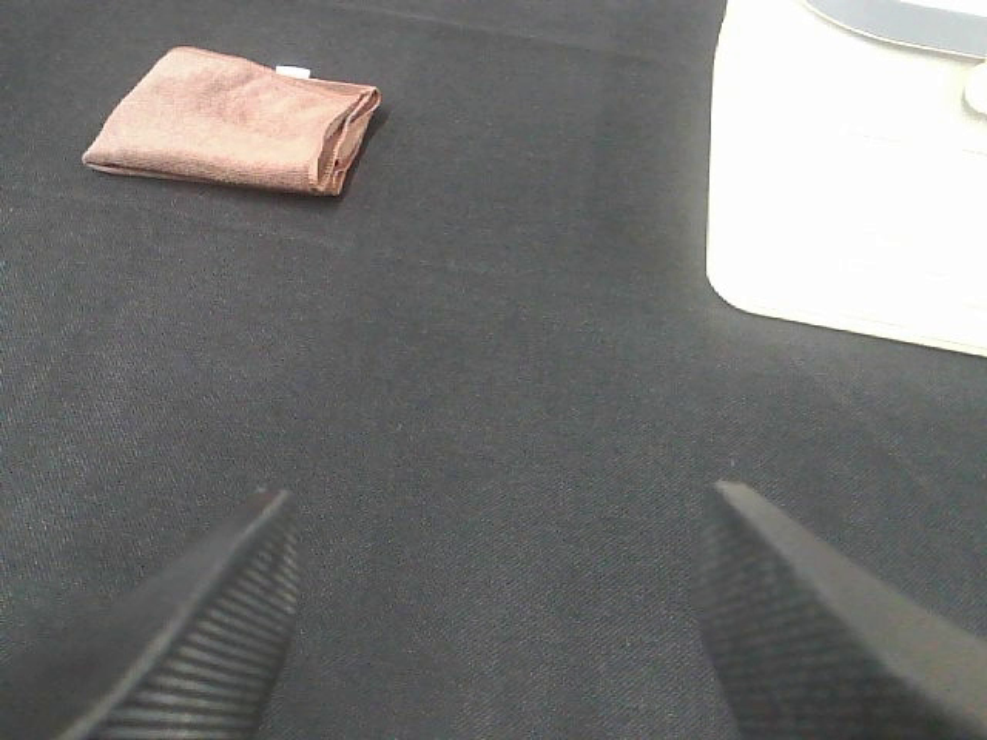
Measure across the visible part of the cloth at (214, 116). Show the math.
Physical size ~ 17.7 cm
Edge pixels: (118, 107), (365, 132)
Apparent size = sqrt((365 - 118)**2 + (132 - 107)**2) = 248 px
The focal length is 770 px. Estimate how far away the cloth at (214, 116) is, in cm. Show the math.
Depth = focal length * physical size / apparent size = 770 * 17.7 / 248 = 55.0 cm
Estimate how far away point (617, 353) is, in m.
0.457
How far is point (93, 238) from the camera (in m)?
0.495
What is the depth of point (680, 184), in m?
0.558
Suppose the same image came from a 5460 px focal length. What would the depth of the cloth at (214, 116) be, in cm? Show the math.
Depth = focal length * physical size / apparent size = 5460 * 17.7 / 248 = 389.7 cm
